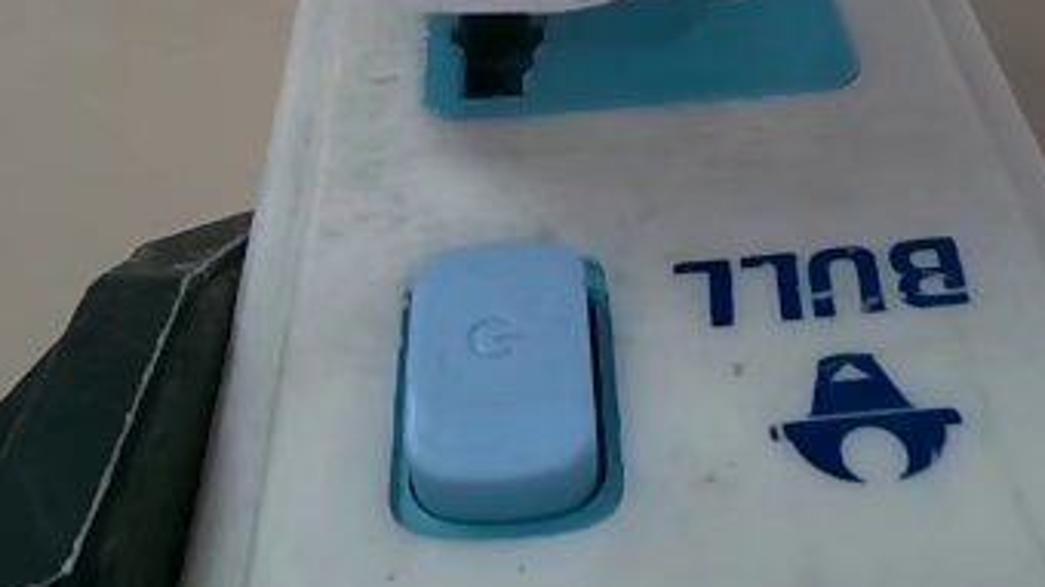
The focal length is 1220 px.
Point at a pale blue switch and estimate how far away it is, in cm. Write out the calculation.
Pixel: (496, 382)
Opposite edges: (404, 382), (594, 382)
Apparent size = 594 - 404 = 190 px
Physical size ≈ 1.1 cm
Depth = focal length · physical size / apparent size = 1220 · 1.1 / 190 = 7.1 cm
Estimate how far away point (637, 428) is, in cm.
7.0
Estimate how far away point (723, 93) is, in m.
0.089
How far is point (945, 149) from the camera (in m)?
0.084
